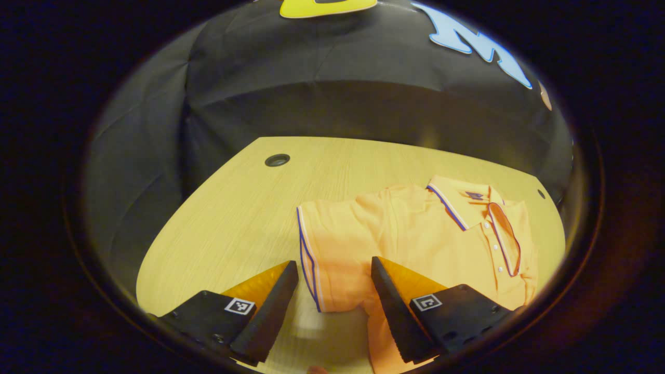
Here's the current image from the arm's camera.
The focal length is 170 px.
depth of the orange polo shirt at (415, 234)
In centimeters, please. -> Its depth is about 18.7 centimeters.
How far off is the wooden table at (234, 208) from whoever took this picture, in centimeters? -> Somewhere near 23.6 centimeters.
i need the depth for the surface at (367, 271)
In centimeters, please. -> Somewhere near 14.9 centimeters.
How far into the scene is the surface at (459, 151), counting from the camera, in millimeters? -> Somewhere near 395 millimeters.
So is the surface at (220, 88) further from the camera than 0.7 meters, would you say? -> no
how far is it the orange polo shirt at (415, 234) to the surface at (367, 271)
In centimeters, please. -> About 8.7 centimeters.
